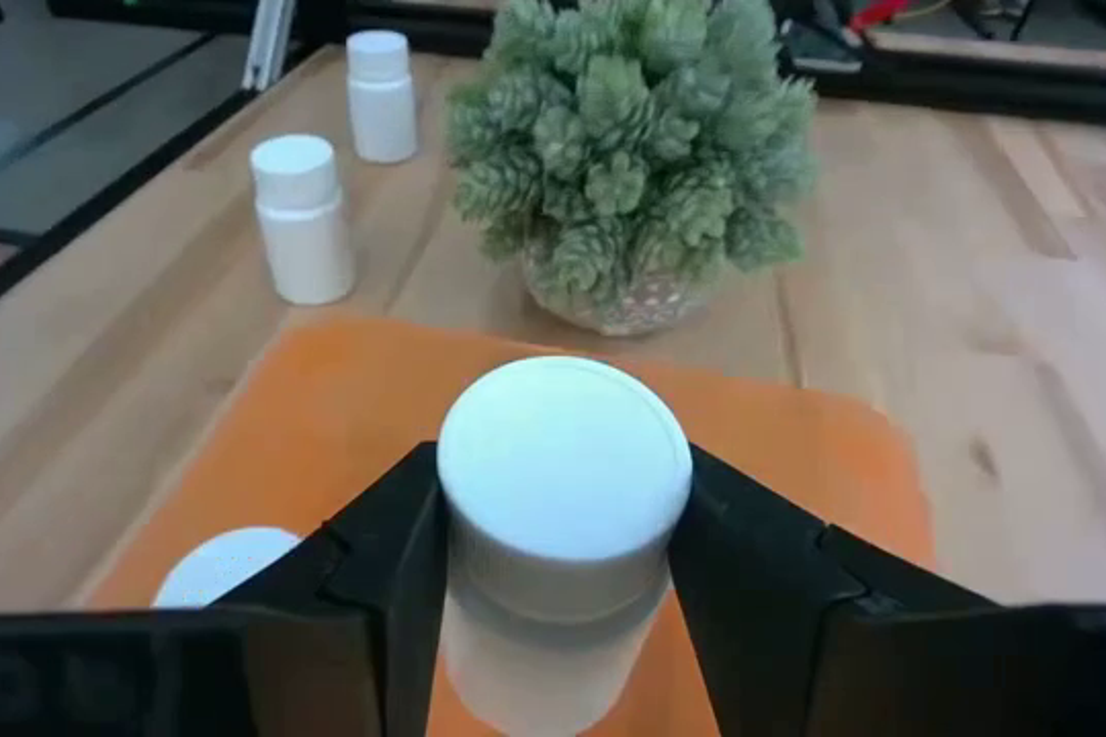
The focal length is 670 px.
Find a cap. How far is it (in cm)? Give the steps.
Pixel: (562, 441)
Edge pixels: (565, 357), (565, 621)
Size in the image = 621 - 357 = 264 px
Physical size ≈ 3.8 cm
Depth = focal length × physical size / size in the image = 670 × 3.8 / 264 = 9.6 cm
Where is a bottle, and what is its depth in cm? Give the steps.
Pixel: (379, 84)
Edge pixels: (348, 99), (412, 94)
Size in the image = √((412 - 348)² + (99 - 94)²) = 64 px
Physical size ≈ 3.9 cm
Depth = focal length × physical size / size in the image = 670 × 3.9 / 64 = 40.8 cm
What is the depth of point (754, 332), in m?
0.32
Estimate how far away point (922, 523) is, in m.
0.24
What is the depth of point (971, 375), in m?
0.30
